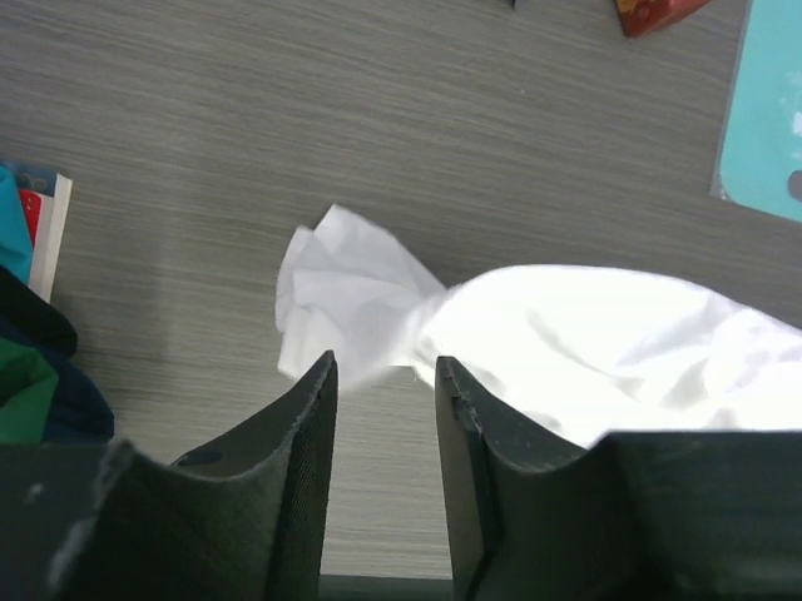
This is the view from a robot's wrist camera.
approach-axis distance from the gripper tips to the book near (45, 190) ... 18.9 centimetres
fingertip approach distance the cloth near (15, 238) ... 14.1 centimetres
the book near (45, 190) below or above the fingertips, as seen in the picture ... above
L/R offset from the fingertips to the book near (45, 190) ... left: 23.6 centimetres
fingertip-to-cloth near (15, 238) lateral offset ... left: 23.2 centimetres
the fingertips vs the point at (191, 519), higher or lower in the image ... higher
